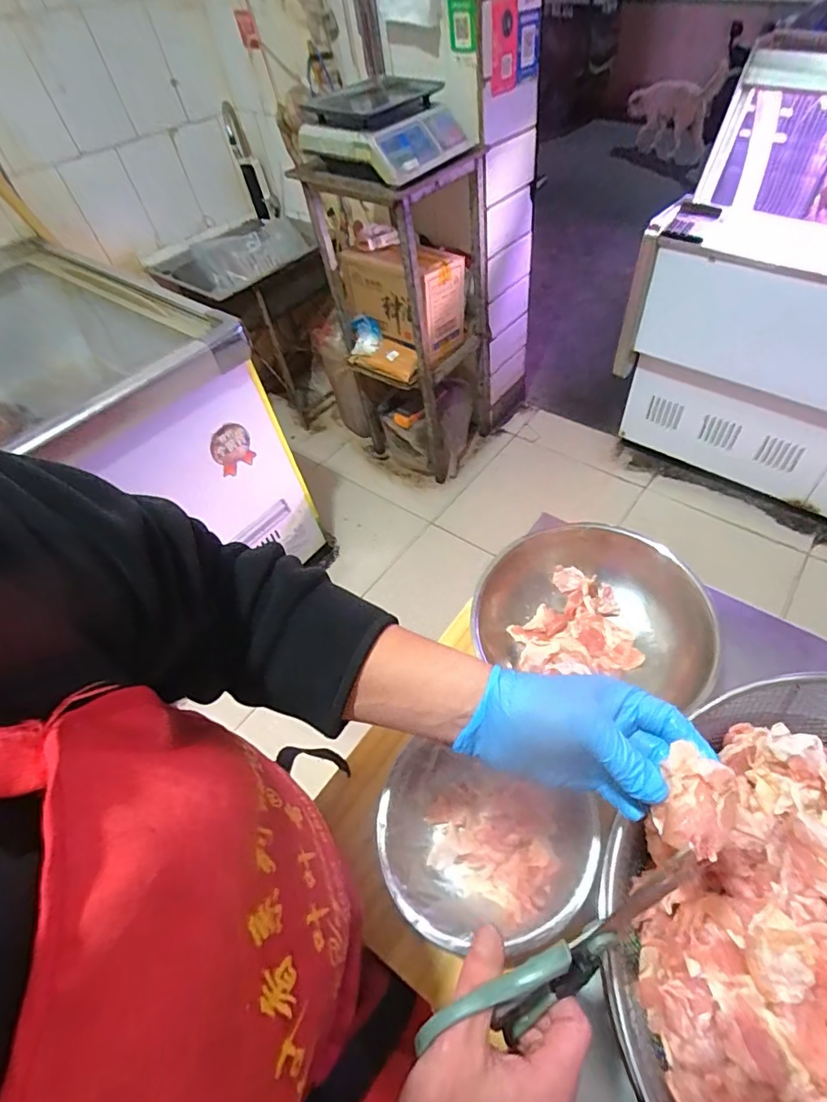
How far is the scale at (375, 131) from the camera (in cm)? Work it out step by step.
Edge pixels: (298, 144), (474, 144)
True size ≈ 45.7 cm
Size in pixels = 474 - 298 = 176 px
Focal length ≈ 500 px
Depth = focal length * true size / size in pixels = 500 * 45.7 / 176 = 129.8 cm
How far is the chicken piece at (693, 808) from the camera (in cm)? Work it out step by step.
Edge pixels: (690, 743), (661, 848)
True size ≈ 6.4 cm
Size in pixels = sqrt((690 - 661)^2 + (848 - 743)^2) = 109 px
Depth = focal length * true size / size in pixels = 500 * 6.4 / 109 = 29.4 cm
